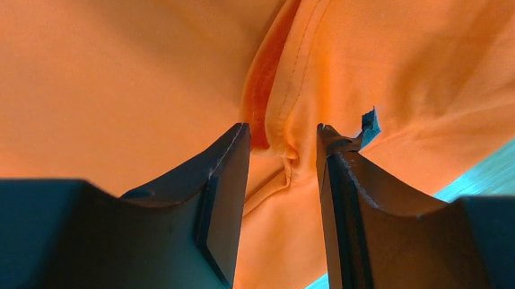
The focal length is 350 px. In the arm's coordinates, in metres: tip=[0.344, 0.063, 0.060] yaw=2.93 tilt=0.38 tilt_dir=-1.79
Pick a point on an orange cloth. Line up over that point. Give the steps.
Orange cloth: at (427, 12)
Going straight down, the gripper lands at: (282, 103)
Gap right in the picture ~ 0.072 m
Gap up in the picture ~ 0.041 m
Picture right, in the arm's axes = (cos(yaw), sin(yaw)) = (cos(2.93), sin(2.93)) = (-0.978, 0.210)
Picture up, in the arm's axes = (-sin(yaw), cos(yaw)) = (-0.210, -0.978)
Move = gap right * picture right + gap up * picture up = 0.072 * (-0.978, 0.210) + 0.041 * (-0.210, -0.978) = (-0.079, -0.025) m
Target = tip + move = (0.344, 0.063) + (-0.079, -0.025) = (0.265, 0.038) m
Length of the move = sqrt((-0.079)**2 + (-0.025)**2) = 0.083 m
Lined up already (within 0.02 m)? 0.083 >= 0.02, so no
